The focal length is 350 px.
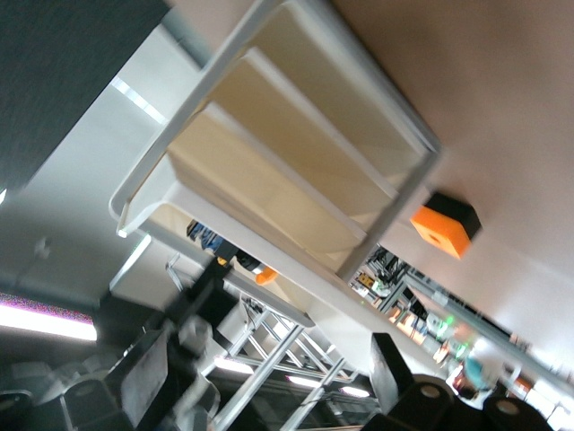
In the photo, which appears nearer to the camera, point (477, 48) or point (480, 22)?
point (480, 22)

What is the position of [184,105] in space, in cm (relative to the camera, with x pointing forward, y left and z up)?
(31.9, 9.7, 10.5)

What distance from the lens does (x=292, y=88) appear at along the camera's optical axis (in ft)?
1.181

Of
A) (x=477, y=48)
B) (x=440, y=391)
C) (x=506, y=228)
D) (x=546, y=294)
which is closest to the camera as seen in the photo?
(x=440, y=391)

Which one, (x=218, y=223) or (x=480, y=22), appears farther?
(x=480, y=22)

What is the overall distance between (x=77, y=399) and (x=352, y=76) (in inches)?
15.01

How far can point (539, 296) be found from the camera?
672 mm

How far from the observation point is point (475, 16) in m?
0.250

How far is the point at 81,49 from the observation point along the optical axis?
7.265 feet

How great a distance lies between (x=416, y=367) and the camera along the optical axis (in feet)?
1.081

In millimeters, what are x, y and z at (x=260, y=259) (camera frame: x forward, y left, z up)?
(245, 21, -28)

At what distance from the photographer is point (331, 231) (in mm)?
443

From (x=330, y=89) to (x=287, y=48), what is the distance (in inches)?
2.57

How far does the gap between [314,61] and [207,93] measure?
12.9 cm

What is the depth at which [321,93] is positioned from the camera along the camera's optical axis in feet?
1.275

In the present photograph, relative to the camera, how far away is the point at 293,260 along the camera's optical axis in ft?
0.840

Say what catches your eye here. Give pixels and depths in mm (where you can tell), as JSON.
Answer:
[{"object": "cabinet", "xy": [297, 135], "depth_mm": 393}, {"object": "button", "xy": [265, 275]}]

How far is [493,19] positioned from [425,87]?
12.0cm
